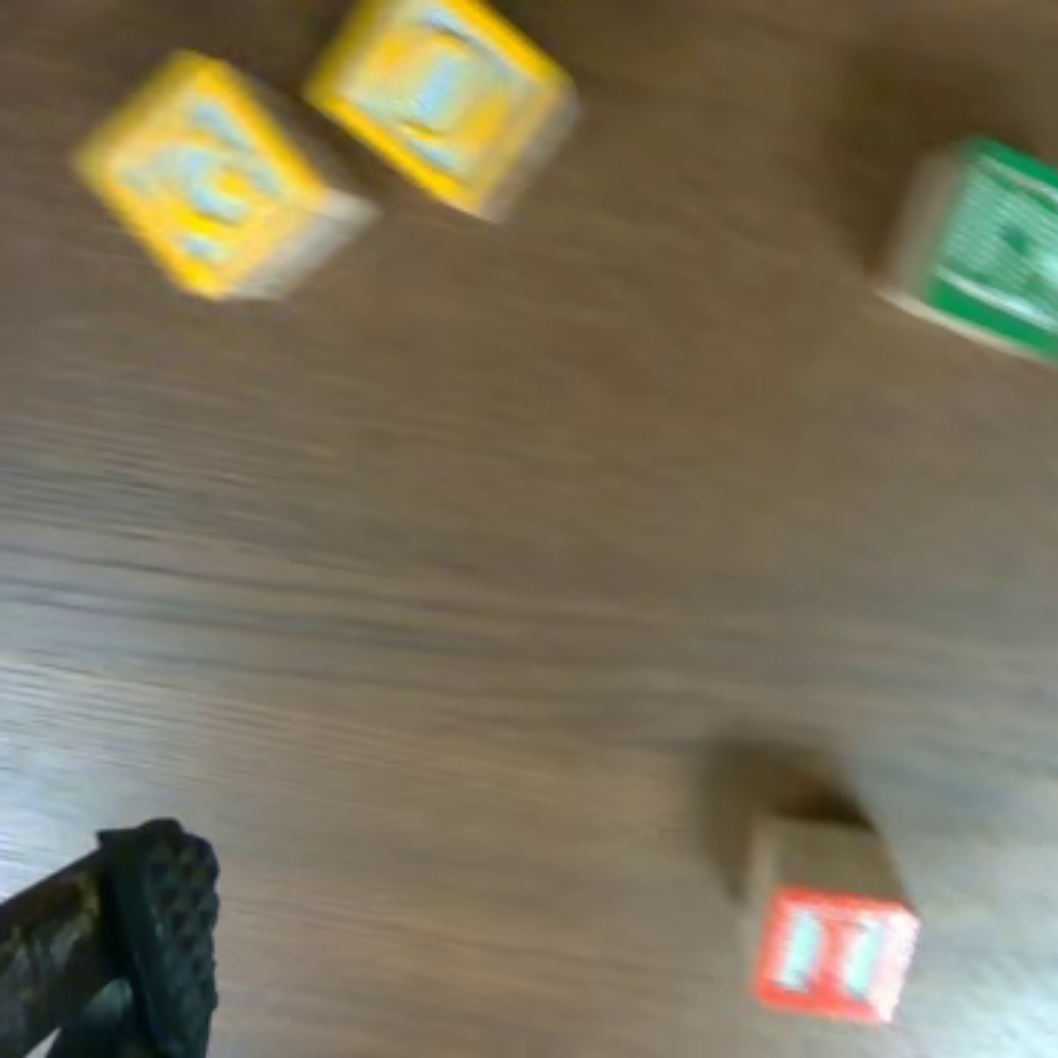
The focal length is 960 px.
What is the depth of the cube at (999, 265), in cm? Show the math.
Physical size: about 3.2 cm
Endpoints: (968, 337), (1044, 165)
Apparent size = sqrt((1044 - 968)^2 + (337 - 165)^2) = 188 px
Depth = focal length * physical size / apparent size = 960 * 3.2 / 188 = 16.3 cm
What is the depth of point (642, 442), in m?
0.211
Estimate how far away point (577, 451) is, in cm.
21.2
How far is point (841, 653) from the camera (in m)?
0.222
